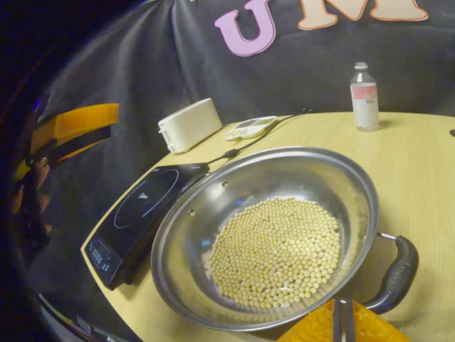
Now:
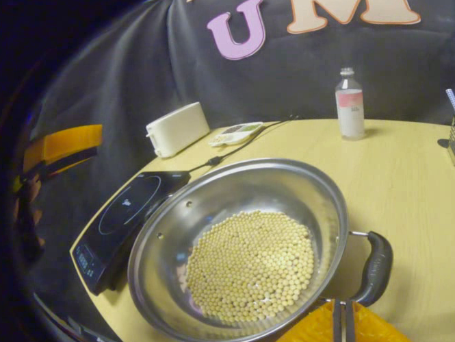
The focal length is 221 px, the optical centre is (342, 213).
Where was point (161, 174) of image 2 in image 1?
[178, 167]
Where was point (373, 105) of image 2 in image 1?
[385, 98]
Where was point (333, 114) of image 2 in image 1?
[347, 107]
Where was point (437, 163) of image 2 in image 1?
[451, 152]
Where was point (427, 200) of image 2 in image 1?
[444, 187]
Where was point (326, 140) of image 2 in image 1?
[342, 132]
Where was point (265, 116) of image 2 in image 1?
[277, 110]
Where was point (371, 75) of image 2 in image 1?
[382, 70]
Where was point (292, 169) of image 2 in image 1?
[320, 157]
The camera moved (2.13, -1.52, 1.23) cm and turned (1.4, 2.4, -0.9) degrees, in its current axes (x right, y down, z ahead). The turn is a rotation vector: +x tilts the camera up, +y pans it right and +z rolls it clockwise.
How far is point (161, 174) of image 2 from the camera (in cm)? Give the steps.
Match in image 1: (178, 167)
Lens distortion: too large to triangulate
Estimated depth ~ 36.7 cm
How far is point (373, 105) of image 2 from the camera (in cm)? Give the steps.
Match in image 1: (385, 98)
Lens distortion: too large to triangulate
Estimated depth ~ 59.0 cm
